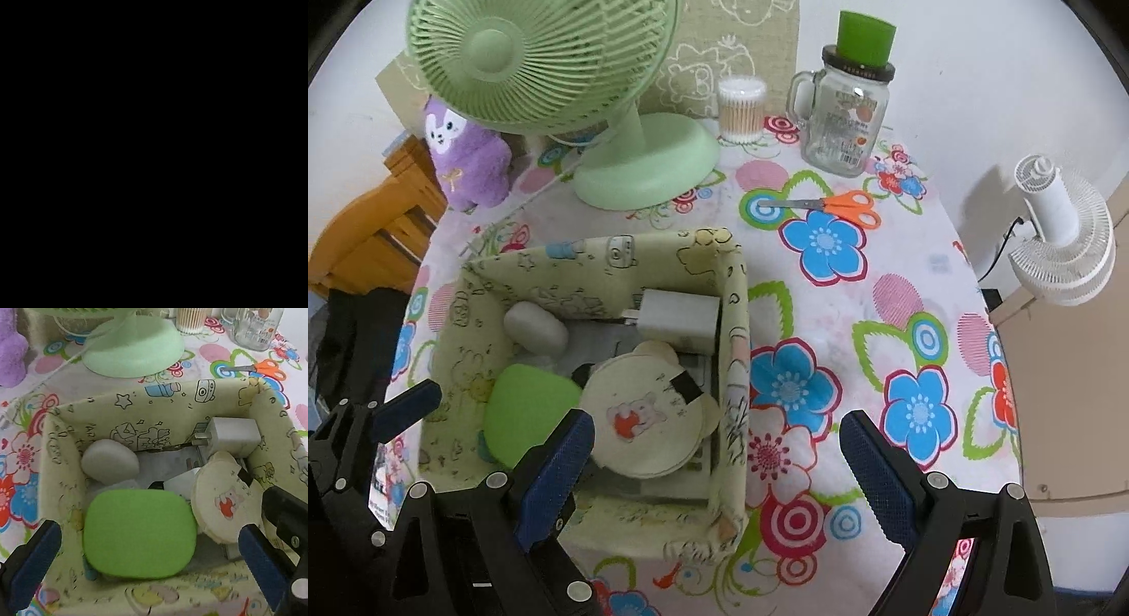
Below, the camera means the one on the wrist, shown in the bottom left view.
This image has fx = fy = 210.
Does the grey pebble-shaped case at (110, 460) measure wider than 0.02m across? yes
